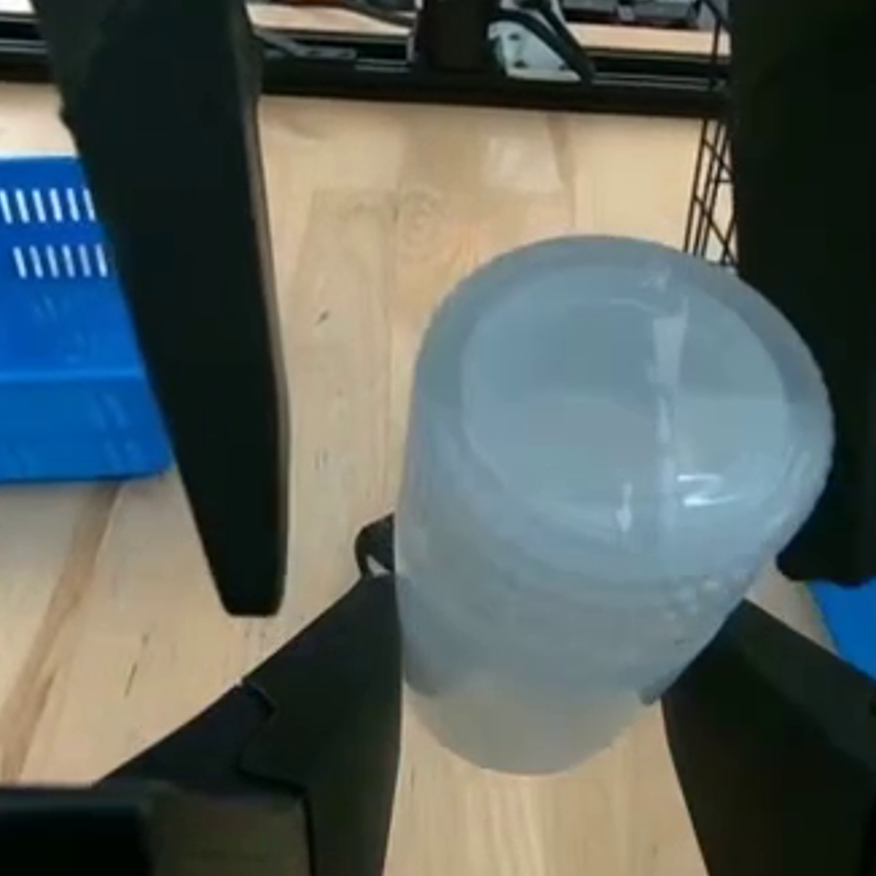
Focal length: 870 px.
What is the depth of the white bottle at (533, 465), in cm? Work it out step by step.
Actual size ≈ 3.0 cm
Opposite edges: (416, 374), (725, 616)
Size in pixels = √((725 − 416)² + (616 − 374)²) = 392 px
Depth = focal length × actual size / size in pixels = 870 × 3.0 / 392 = 6.7 cm
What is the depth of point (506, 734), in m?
0.098
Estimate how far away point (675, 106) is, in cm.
57.7
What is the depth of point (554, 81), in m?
0.566
